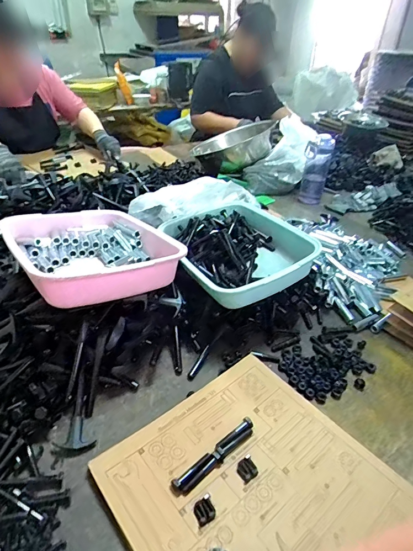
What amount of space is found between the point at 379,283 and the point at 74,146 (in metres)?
1.365

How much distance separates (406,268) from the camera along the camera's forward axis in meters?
0.940

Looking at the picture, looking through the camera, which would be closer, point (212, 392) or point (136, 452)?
point (136, 452)

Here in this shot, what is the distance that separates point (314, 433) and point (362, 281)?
0.431m

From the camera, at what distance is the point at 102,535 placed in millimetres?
412

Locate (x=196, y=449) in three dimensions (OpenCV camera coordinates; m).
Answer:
(-0.014, 0.236, 0.482)

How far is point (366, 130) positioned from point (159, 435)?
175.9 centimetres

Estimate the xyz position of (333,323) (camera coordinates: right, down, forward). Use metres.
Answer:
(0.268, 0.101, 0.752)

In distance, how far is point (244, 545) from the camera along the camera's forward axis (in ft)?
1.304

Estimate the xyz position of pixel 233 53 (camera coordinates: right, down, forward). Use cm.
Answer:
(15.4, -127.6, 204.8)

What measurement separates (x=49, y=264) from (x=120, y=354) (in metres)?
0.190

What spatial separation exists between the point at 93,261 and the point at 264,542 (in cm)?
48.6

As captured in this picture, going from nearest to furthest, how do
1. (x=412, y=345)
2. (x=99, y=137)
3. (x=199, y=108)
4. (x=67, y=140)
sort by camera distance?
1. (x=412, y=345)
2. (x=99, y=137)
3. (x=67, y=140)
4. (x=199, y=108)

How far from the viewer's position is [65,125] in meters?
1.597

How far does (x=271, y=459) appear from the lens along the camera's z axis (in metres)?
0.477

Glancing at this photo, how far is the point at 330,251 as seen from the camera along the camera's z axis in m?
0.828

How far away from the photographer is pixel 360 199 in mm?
1327

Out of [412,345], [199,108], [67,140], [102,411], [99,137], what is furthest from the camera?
[199,108]

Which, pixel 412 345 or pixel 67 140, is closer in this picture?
pixel 412 345

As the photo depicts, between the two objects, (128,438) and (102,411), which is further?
(102,411)

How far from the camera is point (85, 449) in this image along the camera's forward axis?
496mm

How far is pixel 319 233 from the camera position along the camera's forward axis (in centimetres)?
88.2

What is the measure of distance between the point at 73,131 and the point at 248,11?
1139 millimetres
